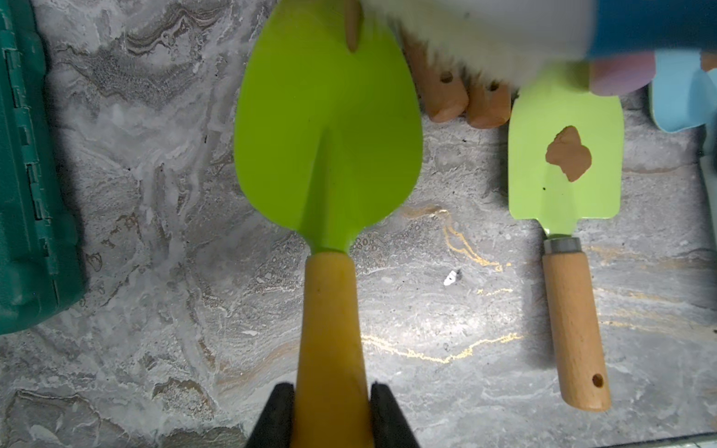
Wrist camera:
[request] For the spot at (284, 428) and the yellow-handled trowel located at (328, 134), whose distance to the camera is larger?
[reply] yellow-handled trowel located at (328, 134)
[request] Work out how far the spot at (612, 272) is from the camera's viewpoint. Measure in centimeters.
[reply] 20
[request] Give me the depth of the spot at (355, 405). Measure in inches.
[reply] 3
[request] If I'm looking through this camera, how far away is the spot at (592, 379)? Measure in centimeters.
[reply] 18
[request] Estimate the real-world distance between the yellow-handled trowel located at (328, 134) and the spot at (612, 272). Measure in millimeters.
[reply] 200
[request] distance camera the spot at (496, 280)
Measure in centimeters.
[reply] 21
